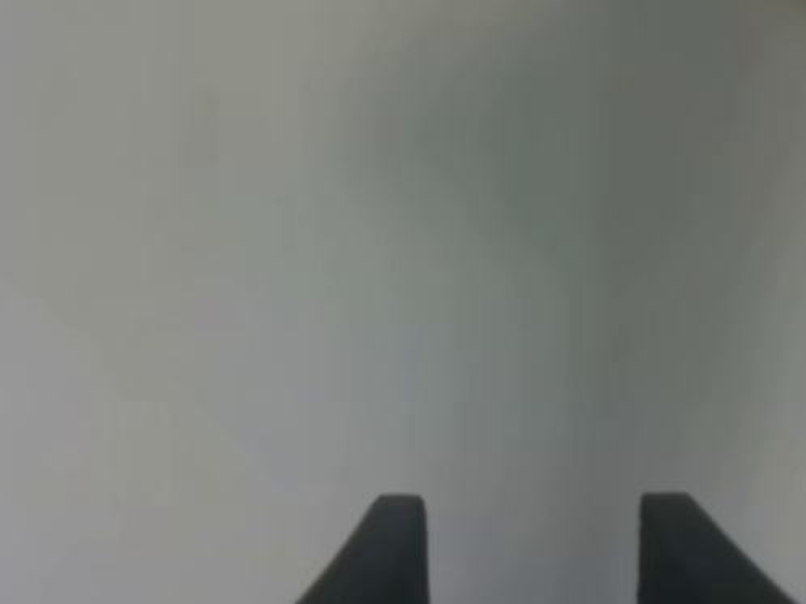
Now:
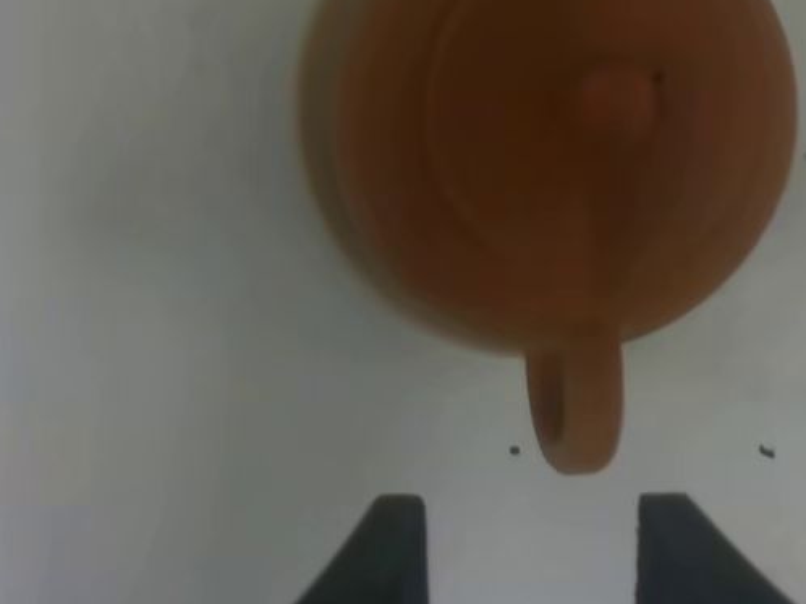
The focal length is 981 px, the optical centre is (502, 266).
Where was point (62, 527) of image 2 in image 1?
[517, 219]
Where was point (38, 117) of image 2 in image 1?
out of view
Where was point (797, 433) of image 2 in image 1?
out of view
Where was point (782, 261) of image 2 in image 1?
out of view
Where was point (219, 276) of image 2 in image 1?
[627, 19]
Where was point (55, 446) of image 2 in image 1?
[511, 158]
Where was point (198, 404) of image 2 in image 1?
[614, 122]
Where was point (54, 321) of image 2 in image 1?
[506, 62]
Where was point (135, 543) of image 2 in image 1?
[570, 232]
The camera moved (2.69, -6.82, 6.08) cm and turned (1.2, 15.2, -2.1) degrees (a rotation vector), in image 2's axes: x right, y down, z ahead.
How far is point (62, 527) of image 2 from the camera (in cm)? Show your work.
In image 1: (517, 219)
Lens distortion: small
With the camera's turn undone = (517, 219) rotated by (-1.2, -15.2, 2.1) degrees = (253, 234)
Shift in y = 234 - 527 = -293 px
Pixels from centre = 234 - 266 = -32 px
Depth = (focal length × move down - pixels from centre × move ahead) / shift = (981 × (-6.82) - (-32) × 6.08) / (-293) = (-6690.42 - (-194.56)) / (-293) = -6495.86 / (-293) = 22.2 cm
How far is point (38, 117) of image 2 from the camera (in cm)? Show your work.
In image 1: out of view, so can't triangulate
Depth ≈ 22.2 cm
